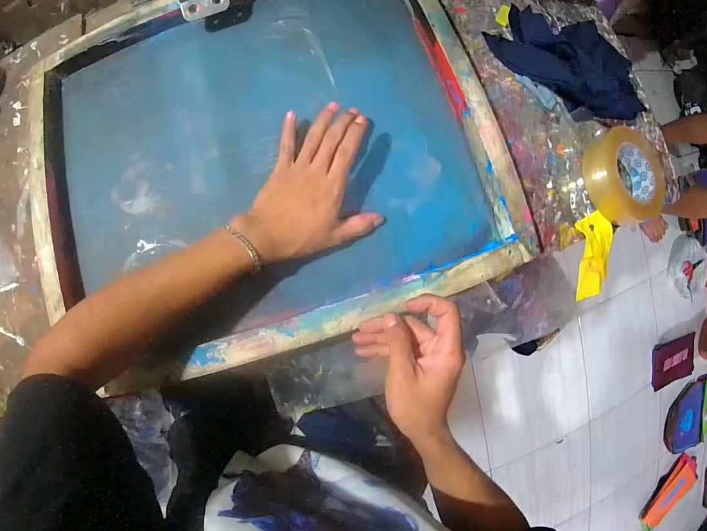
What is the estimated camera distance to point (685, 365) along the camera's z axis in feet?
4.024

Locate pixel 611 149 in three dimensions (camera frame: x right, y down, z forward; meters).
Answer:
(0.321, -0.137, 0.394)

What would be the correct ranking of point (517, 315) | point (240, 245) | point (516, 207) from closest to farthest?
point (240, 245) → point (516, 207) → point (517, 315)

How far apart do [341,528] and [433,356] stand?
16.1 centimetres

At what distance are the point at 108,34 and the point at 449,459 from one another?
24.64 inches

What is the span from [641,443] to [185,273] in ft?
5.818

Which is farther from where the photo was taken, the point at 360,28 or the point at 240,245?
the point at 360,28

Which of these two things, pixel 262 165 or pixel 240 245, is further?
pixel 262 165

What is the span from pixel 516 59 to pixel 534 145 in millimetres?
124

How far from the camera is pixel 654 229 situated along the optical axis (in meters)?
1.185

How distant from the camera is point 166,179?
0.401 meters

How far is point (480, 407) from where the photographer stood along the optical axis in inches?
44.01

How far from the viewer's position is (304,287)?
0.408 m

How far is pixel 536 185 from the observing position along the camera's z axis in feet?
1.451

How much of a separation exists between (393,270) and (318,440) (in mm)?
214

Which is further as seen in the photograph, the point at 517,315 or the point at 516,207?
the point at 517,315

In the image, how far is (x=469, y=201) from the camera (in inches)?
16.97

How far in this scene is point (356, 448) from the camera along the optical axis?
16.92 inches

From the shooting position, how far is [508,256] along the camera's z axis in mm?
395

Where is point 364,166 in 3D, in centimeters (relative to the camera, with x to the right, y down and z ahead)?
(1.3, -10.8, 42.4)

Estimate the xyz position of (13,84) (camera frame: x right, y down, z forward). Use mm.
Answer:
(-519, -276, 387)

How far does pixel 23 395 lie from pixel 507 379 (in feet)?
3.960

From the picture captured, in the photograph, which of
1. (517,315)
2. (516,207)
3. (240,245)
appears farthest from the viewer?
(517,315)
